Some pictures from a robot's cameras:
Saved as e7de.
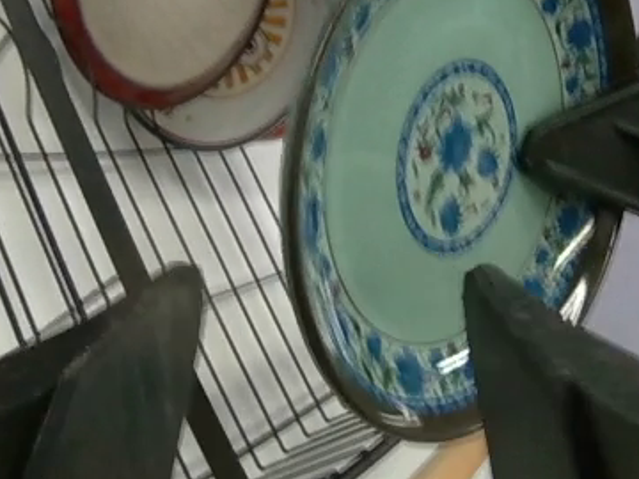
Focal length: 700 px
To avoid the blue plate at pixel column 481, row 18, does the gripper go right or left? Left.
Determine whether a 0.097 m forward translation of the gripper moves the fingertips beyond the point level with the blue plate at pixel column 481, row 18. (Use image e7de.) Yes.
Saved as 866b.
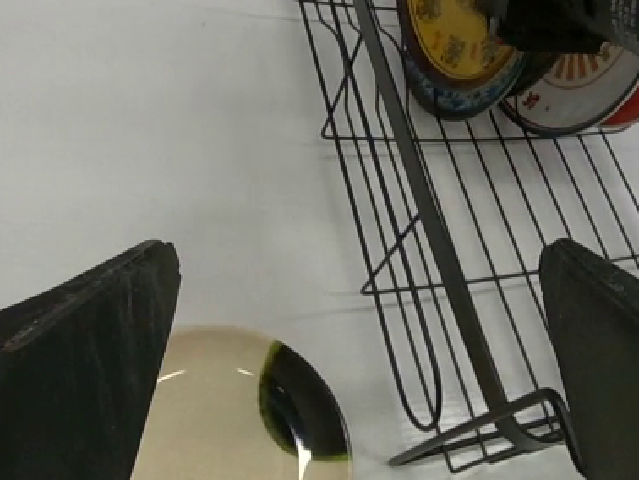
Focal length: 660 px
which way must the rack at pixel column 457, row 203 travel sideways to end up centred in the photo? Left.
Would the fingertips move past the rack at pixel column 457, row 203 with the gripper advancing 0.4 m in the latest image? Yes.
